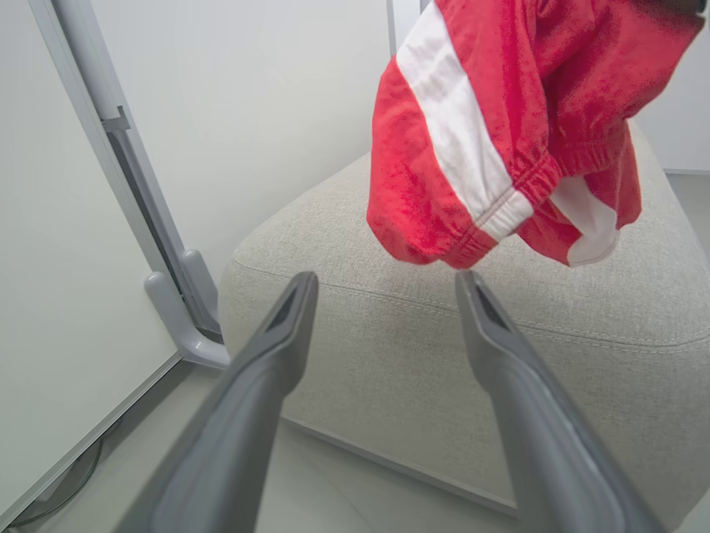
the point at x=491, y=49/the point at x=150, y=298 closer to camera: point at x=491, y=49
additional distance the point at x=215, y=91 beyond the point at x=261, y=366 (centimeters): 63.6
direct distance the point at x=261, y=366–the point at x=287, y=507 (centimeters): 56.5
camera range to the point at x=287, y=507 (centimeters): 53.4
